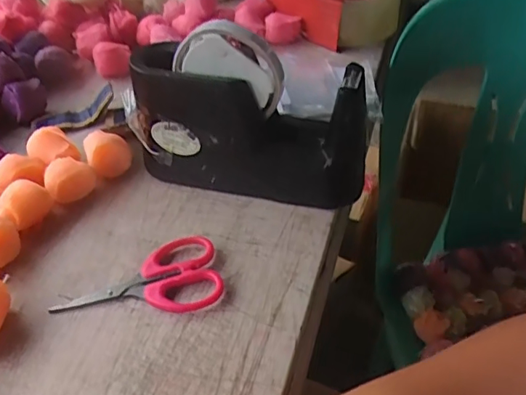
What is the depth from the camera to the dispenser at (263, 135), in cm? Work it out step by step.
Opposite edges: (137, 116), (366, 116)
True size across the view ≈ 17.9 cm
Size in the image = 366 - 137 = 229 px
Focal length ≈ 530 px
Distance from the camera = focal length * true size / size in the image = 530 * 17.9 / 229 = 41.4 cm
